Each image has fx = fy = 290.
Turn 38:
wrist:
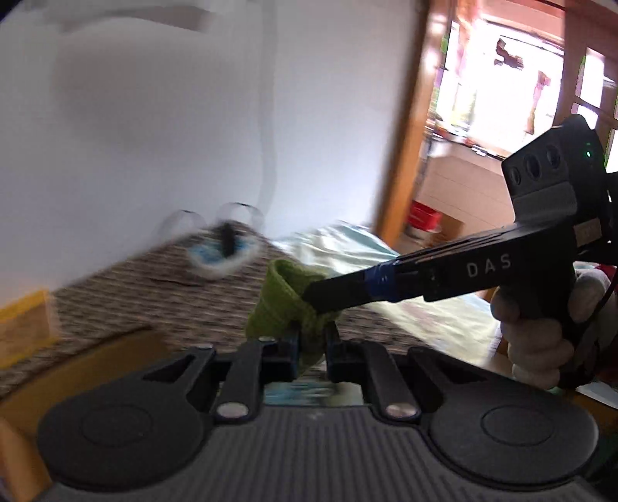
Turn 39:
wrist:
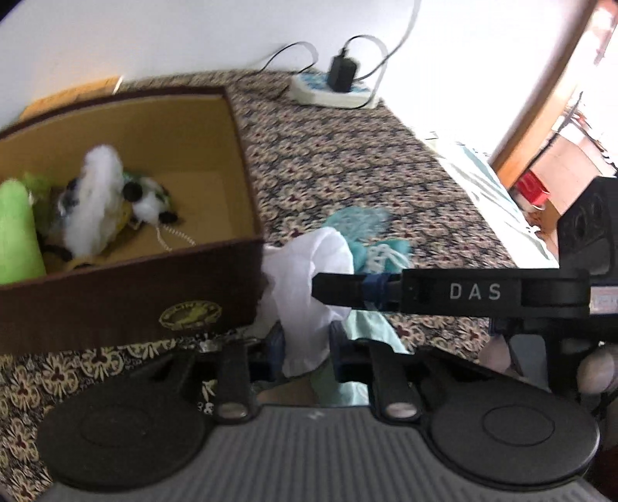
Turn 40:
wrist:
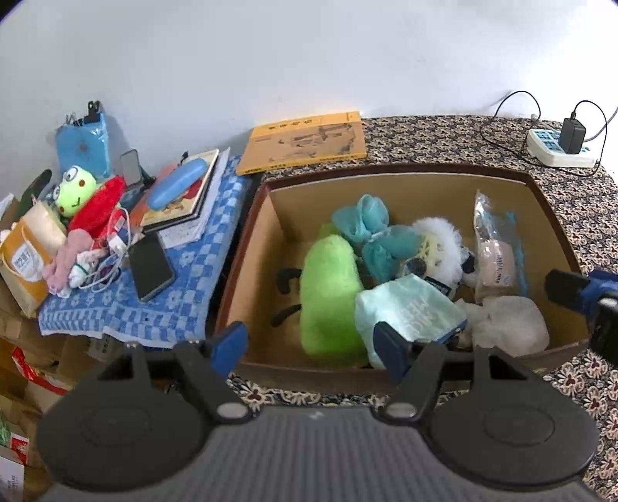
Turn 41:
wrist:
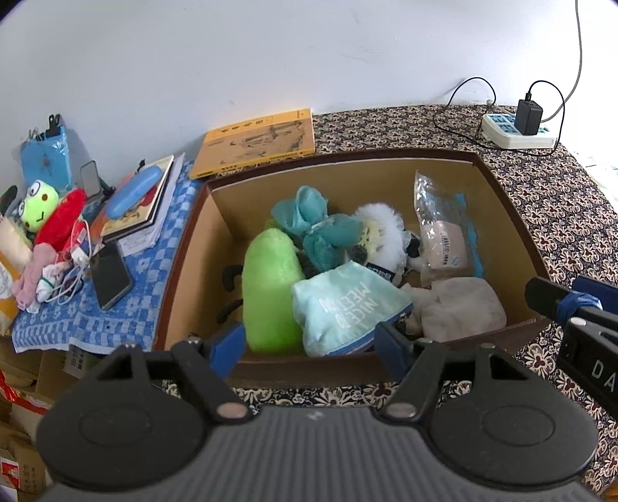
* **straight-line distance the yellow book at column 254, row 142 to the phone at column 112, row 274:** 37 centimetres
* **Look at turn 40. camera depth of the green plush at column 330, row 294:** 25 centimetres
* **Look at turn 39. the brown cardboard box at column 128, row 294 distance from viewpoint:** 13 centimetres
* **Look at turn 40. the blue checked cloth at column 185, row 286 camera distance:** 41 centimetres
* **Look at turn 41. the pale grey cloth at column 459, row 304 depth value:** 22 centimetres
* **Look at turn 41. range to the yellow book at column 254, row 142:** 53 centimetres
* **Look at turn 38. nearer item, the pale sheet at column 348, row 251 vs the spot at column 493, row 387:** the spot at column 493, row 387
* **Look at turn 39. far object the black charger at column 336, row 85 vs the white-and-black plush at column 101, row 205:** the black charger
